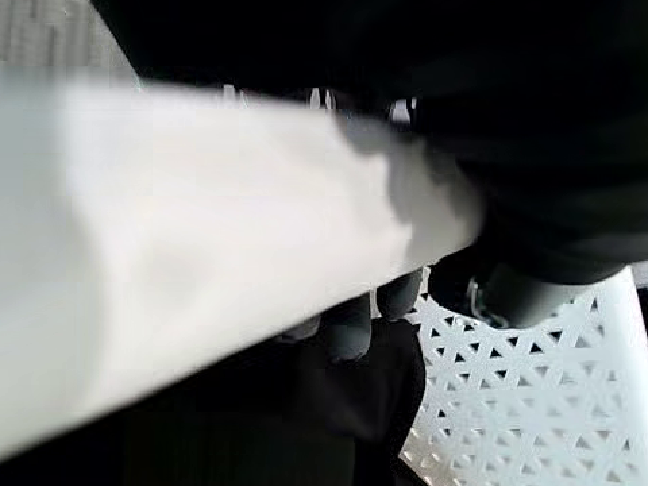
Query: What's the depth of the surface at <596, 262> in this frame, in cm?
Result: The surface at <596, 262> sits about 7.4 centimetres away.
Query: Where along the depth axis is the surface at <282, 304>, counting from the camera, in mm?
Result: It's 69 millimetres away.
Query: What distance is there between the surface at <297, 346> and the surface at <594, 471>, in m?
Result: They're about 0.171 metres apart.
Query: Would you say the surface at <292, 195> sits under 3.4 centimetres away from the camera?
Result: No.
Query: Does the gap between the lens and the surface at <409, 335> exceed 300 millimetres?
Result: No.
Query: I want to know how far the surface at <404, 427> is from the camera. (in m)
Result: 0.203 metres from the camera.
